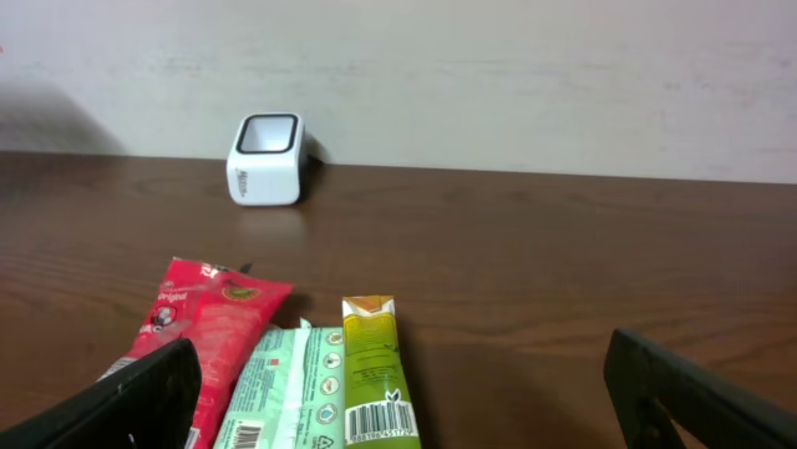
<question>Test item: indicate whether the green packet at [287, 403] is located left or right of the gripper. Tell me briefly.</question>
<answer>Relative to the end effector, the green packet at [287, 403] falls on the left.</answer>
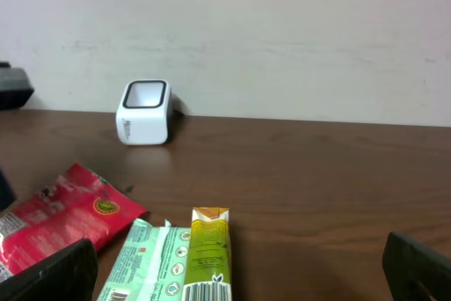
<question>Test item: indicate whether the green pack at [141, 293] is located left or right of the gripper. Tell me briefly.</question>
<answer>Relative to the end effector, the green pack at [141, 293] falls on the left.</answer>
